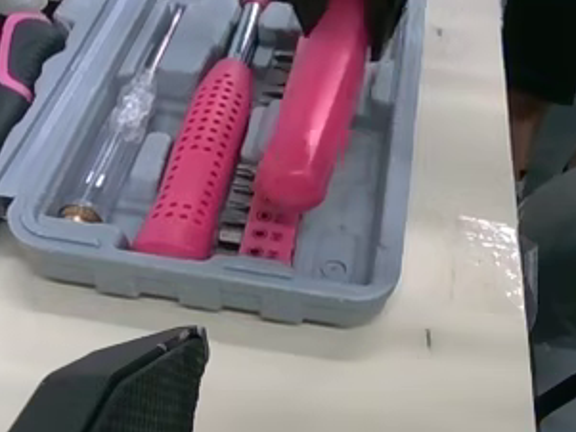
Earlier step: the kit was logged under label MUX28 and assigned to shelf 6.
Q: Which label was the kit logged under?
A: MUX28
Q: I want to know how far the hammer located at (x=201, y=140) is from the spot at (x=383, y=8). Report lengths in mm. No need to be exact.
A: 76 mm.
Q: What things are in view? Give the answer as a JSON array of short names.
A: ["grey open tool case", "pink tool with perforated grip", "smooth pink-handled tool", "clear screwdriver", "pink bit holder", "metal bits", "black and pink handle", "black gripper finger", "pale tabletop"]
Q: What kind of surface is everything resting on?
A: A pale tabletop
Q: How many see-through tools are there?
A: One
